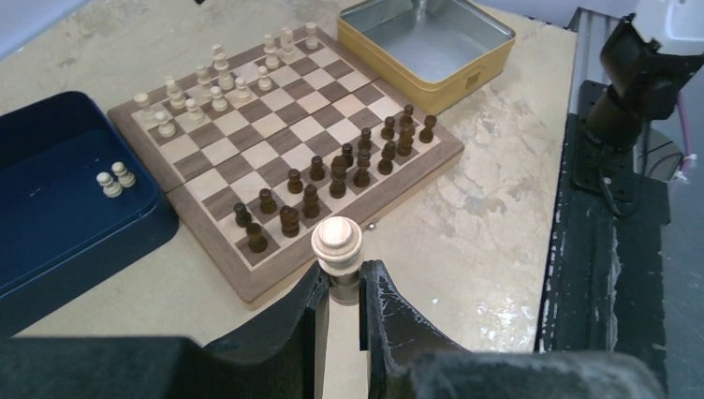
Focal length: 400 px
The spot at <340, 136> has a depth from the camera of 0.453 metres.
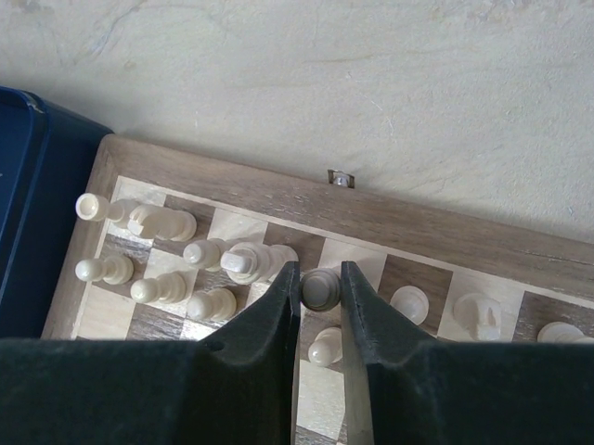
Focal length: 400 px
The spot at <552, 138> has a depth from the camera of 0.192 metres.
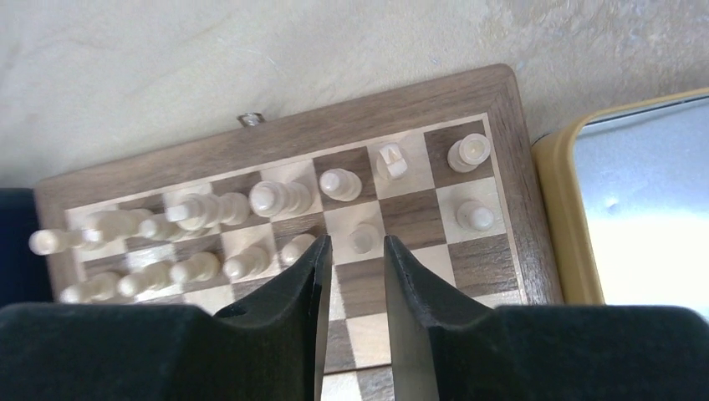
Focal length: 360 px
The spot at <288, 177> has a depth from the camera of 0.201 metres.
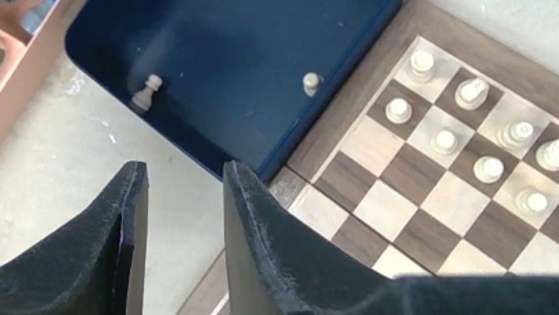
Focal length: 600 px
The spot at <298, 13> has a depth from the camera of 0.449 metres.
